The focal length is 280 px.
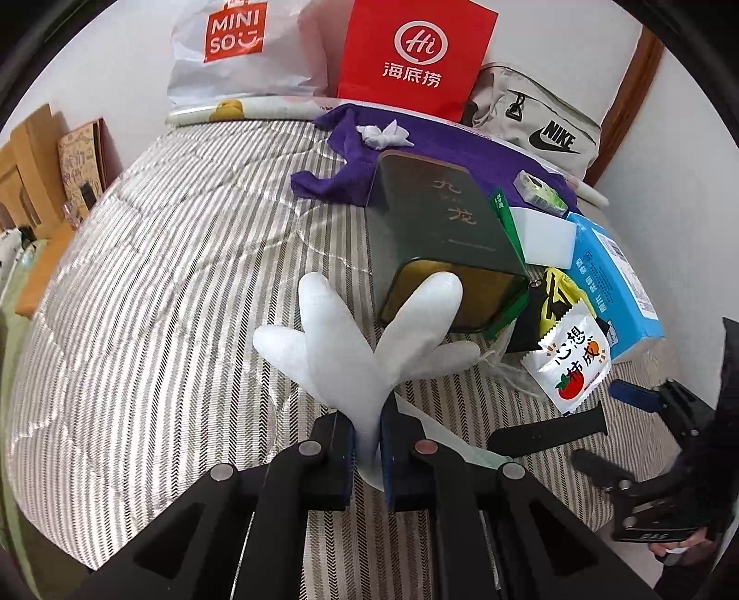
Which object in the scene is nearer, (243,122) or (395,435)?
(395,435)

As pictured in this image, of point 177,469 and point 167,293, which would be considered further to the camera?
point 167,293

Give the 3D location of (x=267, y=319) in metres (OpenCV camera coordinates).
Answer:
(-0.058, -0.001, 0.161)

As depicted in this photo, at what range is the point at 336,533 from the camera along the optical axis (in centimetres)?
10.9

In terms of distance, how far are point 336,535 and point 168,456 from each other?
9.4cm

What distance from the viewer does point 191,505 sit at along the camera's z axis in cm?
4.9

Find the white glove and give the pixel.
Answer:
[360,341]

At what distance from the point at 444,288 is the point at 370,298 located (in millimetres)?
78

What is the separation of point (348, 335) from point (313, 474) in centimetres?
5.1

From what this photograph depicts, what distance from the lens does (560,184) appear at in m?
0.33

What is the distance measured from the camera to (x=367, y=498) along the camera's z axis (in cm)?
12.1

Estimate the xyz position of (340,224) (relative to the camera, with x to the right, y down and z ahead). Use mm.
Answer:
(-20, -77, 219)

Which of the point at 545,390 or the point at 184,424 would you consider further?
the point at 545,390

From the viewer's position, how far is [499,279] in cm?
13.7

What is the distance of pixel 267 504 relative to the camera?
5.4cm

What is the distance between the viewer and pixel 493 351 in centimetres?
17.7

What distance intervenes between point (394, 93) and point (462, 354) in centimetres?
44.9

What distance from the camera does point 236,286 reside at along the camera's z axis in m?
0.17

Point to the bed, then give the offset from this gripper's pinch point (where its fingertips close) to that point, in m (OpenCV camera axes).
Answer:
(161, 276), offset (-0.143, -0.066, 0.031)
